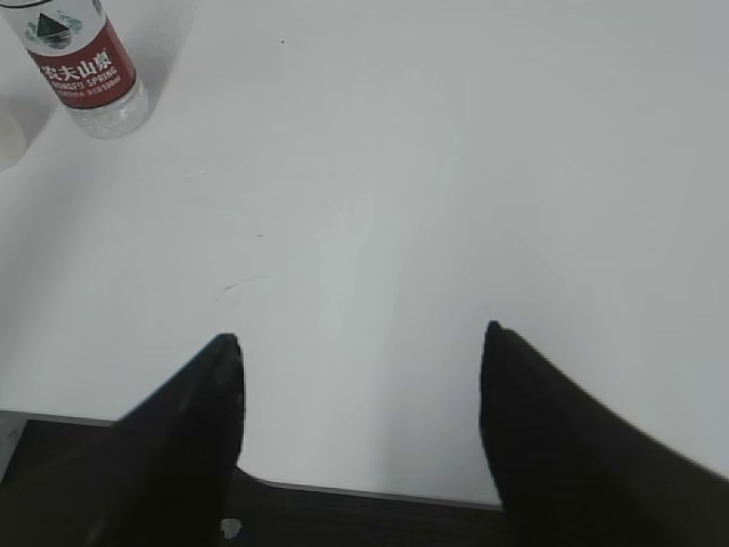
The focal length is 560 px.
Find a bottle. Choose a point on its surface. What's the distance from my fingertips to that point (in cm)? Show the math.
Where the fingertips would meet: pixel (361, 370), depth ≈ 12.1 cm
Bottle: pixel (83, 68), depth ≈ 40.9 cm
Forward = object depth − fingertip depth = 40.9 − 12.1 = 28.8 cm
Right of the fingertips ≈ -20.4 cm
Down from the fingertips ≈ -15.9 cm
Distance = √(forward² + right² + down²) = √(28.8² + (-20.4)² + (-15.9)²) = 38.7 cm
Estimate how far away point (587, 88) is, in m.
0.465
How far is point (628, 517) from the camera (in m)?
0.061
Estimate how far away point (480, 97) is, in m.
0.469
